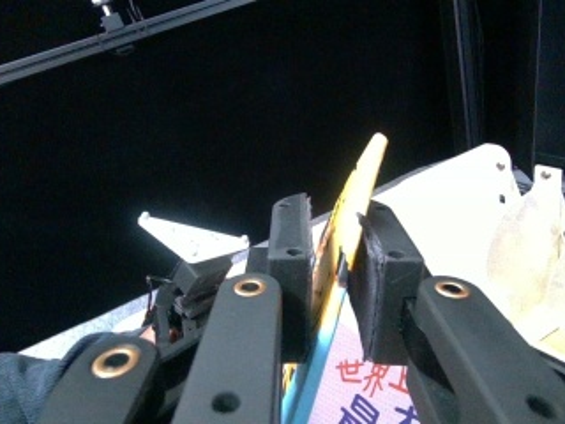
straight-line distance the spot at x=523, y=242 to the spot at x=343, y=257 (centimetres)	29.6
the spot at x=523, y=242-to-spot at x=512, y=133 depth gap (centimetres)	113.0
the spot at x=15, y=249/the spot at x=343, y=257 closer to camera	spot at x=343, y=257
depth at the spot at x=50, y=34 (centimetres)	101.9
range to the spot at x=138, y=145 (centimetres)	118.3
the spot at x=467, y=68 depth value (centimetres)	135.2
